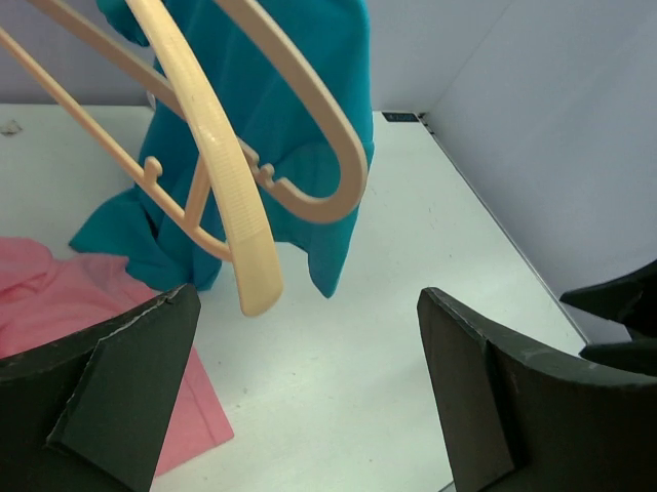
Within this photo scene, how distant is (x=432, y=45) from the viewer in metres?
0.867

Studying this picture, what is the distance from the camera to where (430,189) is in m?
0.858

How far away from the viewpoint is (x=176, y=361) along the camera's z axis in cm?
13.2

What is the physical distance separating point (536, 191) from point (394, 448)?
25.43 inches

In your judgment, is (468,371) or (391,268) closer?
(468,371)

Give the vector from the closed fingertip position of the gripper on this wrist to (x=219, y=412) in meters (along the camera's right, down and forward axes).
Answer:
(-0.110, 0.168, 0.306)

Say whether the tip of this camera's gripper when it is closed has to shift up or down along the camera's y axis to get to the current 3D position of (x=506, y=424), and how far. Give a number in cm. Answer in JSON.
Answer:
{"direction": "down", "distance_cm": 1.8}

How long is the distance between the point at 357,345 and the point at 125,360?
0.499 metres

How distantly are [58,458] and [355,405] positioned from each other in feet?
1.599

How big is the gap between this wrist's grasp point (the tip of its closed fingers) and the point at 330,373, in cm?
41.3

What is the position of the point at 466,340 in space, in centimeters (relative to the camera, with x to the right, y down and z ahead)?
(3.7, 2.3, 10.1)

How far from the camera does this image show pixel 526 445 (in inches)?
2.83

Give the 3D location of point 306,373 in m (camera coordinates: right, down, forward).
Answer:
(-0.019, 0.161, 0.523)

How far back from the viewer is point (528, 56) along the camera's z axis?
2.751 feet

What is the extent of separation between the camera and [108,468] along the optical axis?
9.1 cm

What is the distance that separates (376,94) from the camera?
92.0cm

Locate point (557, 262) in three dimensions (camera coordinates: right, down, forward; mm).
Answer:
(509, 28, 858)

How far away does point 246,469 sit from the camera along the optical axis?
1.426 ft

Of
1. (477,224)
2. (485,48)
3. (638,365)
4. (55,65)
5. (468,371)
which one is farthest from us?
(485,48)

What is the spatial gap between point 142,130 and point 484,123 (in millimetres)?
743

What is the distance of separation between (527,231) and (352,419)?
631mm

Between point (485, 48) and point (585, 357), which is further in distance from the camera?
point (485, 48)

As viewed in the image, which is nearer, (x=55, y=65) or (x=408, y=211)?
(x=55, y=65)

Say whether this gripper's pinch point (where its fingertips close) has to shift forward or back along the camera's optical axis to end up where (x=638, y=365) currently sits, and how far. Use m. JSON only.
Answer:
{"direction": "forward", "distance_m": 0.205}

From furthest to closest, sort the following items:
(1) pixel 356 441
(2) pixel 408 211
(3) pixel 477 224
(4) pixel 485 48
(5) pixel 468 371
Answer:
(4) pixel 485 48 > (3) pixel 477 224 > (2) pixel 408 211 > (1) pixel 356 441 > (5) pixel 468 371

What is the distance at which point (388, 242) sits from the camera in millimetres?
717

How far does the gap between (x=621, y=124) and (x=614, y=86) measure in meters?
0.070
